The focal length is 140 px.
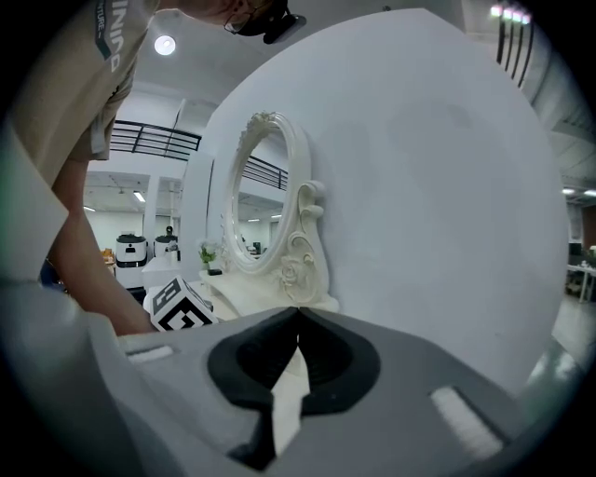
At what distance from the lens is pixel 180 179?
7.868ft

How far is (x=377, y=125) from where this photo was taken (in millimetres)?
260

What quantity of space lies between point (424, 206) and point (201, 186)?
1635 mm

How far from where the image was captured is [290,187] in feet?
1.231

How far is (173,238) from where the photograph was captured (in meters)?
1.558

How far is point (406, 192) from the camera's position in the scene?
0.768ft

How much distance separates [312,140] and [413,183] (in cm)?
31.9

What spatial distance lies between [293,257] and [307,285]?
83mm

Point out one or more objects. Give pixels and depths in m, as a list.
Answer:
- white curved partition (420, 185): 0.214 m

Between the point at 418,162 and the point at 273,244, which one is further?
the point at 273,244

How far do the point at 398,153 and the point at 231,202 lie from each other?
2.445 ft

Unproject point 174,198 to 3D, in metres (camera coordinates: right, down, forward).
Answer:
(-2.866, -0.904, 2.558)

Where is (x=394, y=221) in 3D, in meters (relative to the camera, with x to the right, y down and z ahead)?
(0.194, -0.034, 0.252)

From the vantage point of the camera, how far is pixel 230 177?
0.698 metres

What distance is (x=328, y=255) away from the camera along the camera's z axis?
0.353 metres

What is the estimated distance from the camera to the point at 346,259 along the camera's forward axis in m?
0.320

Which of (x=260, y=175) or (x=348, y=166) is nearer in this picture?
(x=348, y=166)

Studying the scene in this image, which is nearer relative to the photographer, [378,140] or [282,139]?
[378,140]
